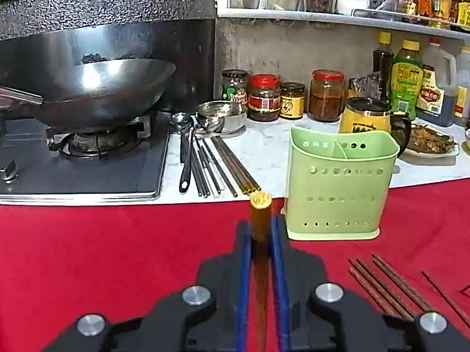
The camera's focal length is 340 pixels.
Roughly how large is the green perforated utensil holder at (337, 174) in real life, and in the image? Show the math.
Physical size ≈ 15.0 cm
Opposite edges: (339, 239), (344, 133)
Size in pixels = √((344 − 339)² + (239 − 133)²) = 106 px
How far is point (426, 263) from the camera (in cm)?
39.2
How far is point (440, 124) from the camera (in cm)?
90.6
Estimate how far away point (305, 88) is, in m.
0.927
